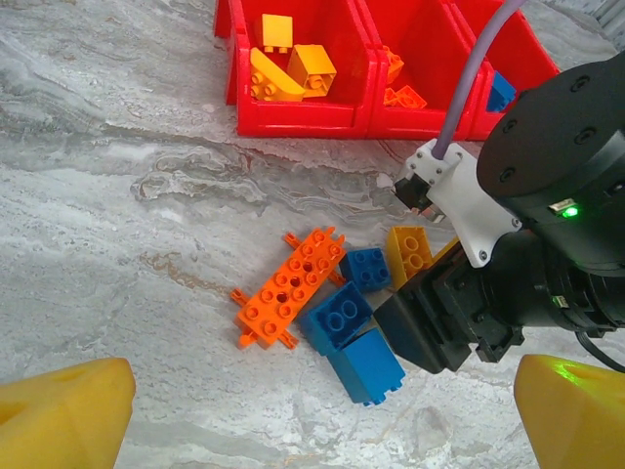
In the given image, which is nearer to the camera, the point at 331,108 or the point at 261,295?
the point at 261,295

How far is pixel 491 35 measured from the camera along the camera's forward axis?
186 millimetres

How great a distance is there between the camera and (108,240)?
0.882 ft

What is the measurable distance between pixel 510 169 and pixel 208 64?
32.0cm

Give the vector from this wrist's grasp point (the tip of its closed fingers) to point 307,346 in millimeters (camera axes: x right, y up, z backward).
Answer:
(-9, -47, -189)

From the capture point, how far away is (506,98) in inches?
17.76

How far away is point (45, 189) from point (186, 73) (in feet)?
0.534

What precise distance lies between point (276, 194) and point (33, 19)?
260 mm

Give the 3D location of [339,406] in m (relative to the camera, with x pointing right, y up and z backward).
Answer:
(0.016, -0.121, -0.270)

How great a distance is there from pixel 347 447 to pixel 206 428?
95 mm

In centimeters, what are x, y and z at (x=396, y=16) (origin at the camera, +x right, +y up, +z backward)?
(9.2, 25.2, -43.6)

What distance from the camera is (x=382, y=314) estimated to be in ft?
0.860

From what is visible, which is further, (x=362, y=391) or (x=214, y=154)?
(x=214, y=154)

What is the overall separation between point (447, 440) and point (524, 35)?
45.0cm

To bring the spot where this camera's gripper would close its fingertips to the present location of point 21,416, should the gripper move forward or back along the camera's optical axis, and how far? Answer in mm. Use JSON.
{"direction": "back", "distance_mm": 29}

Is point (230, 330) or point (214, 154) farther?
point (214, 154)

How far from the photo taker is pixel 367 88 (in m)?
0.334

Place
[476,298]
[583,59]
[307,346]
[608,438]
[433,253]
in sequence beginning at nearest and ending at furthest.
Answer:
1. [608,438]
2. [476,298]
3. [307,346]
4. [433,253]
5. [583,59]

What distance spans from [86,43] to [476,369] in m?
0.440

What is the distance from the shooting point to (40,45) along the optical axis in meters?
0.319

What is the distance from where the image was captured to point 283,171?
343 mm

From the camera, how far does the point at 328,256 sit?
0.979ft

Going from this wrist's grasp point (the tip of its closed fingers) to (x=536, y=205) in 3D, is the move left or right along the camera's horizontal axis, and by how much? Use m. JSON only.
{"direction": "right", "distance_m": 0.075}

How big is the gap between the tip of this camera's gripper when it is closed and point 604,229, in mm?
110

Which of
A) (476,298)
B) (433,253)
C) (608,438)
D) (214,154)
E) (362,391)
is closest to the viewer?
(608,438)

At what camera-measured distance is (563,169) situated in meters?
0.121

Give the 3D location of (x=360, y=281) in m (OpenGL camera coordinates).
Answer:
(0.034, -0.036, -0.297)
